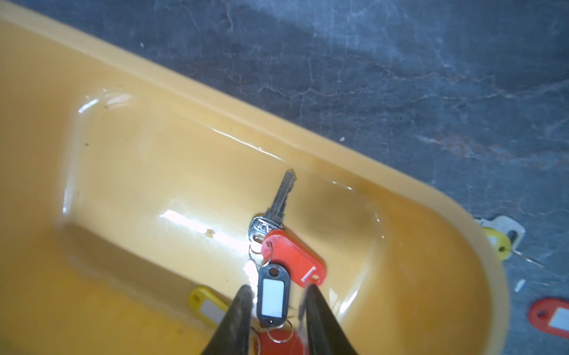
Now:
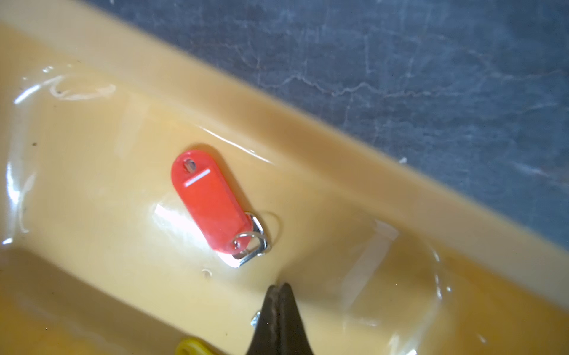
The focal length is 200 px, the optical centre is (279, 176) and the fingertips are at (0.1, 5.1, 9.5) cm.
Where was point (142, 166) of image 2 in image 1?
[164, 156]
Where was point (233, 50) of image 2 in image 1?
[223, 71]
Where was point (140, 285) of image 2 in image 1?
[161, 247]
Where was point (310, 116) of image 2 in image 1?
[277, 112]
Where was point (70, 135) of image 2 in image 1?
[112, 138]
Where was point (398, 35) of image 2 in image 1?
[329, 56]
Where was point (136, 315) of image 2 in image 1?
[157, 272]
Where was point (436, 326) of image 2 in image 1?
[376, 259]
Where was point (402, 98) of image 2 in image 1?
[336, 97]
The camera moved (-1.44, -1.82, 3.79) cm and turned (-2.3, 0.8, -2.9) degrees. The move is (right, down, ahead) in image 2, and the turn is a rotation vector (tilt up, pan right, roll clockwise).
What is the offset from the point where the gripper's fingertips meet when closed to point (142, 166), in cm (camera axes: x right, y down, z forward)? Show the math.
Match in image 1: (164, 156)
Lens distortion: small
Corrected for the turn = (164, 156) rotated by (2.3, -0.8, 2.9) degrees = (161, 142)
Disparity in y = 142 - 166 = -24 px
Pixels from centre = 142 - 176 = -34 px
Depth = (focal length * move down - pixels from centre * move ahead) / disparity = (200 * (-1.82) - (-34) * 3.79) / (-24) = (-364 - (-128.86)) / (-24) = -235.14 / (-24) = 9.8 cm
Right of the camera = (x - centre x) * depth / focal length = (142 - 279) * 9.8 / 200 = -6.7 cm
Down from the camera = (y - centre y) * depth / focal length = (166 - 176) * 9.8 / 200 = -0.5 cm
Offset = (right, down, depth) - fingertips = (-6.7, -0.5, 9.8) - (0.1, 5.1, 9.5) = (-6.8, -5.6, 0.3) cm
Between the fingers? no
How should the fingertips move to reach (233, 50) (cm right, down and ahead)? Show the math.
Match in image 1: (223, 71)
Lens distortion: small
Corrected for the turn = (223, 71) rotated by (2.3, -0.8, 2.9) degrees = (224, 57)
Disparity in x = 224 - 233 = -9 px, too small to triangulate
Depth by eye: about 8.2 cm
Right of the camera: about -1.9 cm
Down from the camera: about -4.8 cm
Offset = (right, down, depth) - fingertips = (-1.9, -4.8, 8.2) - (0.1, 5.1, 9.5) = (-2.0, -9.9, -1.3) cm
Between the fingers? no
